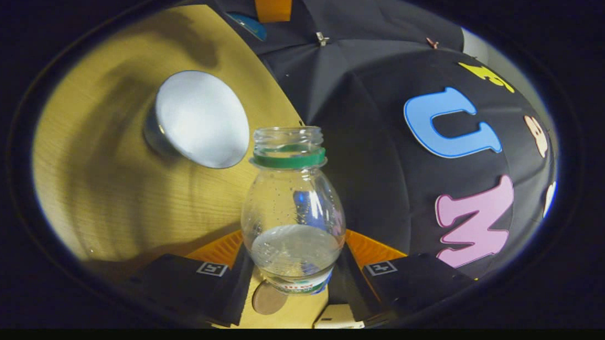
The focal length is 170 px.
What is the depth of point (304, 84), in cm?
55.1
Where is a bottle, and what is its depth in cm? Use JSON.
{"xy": [294, 230], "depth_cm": 9.0}
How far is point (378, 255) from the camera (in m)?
0.087
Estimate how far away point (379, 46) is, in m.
0.394
